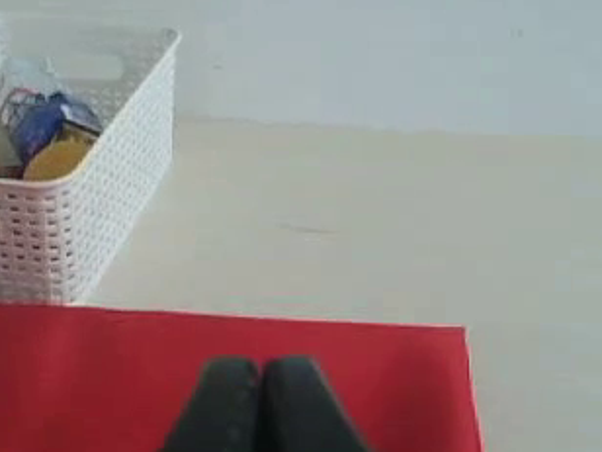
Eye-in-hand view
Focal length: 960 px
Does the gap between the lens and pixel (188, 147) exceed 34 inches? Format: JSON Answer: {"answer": false}
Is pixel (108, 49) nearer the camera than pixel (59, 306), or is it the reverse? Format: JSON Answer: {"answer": "pixel (59, 306)"}
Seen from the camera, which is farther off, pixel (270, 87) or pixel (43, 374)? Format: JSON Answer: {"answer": "pixel (270, 87)"}
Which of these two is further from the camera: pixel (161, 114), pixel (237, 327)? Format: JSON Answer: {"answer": "pixel (161, 114)"}
